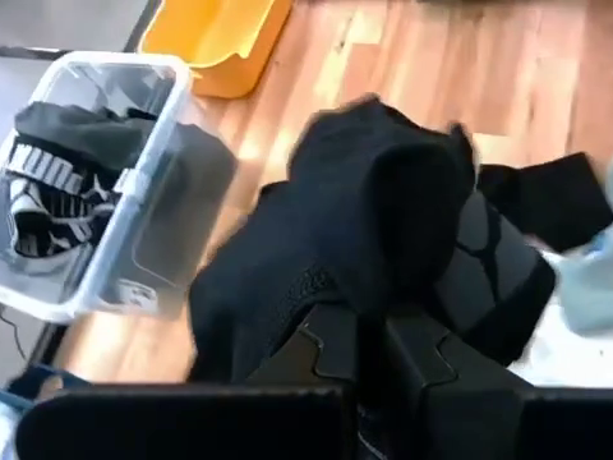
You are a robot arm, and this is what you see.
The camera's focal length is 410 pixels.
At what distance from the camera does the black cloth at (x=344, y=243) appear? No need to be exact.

Around 9 centimeters.

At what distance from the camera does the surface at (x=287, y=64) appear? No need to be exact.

Around 55 centimeters.

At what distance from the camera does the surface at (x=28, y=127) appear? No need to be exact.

Around 38 centimeters.

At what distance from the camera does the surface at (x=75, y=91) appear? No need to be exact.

Around 47 centimeters.

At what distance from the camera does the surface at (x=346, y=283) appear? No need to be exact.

Around 9 centimeters.

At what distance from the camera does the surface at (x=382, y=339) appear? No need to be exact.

Around 8 centimeters.

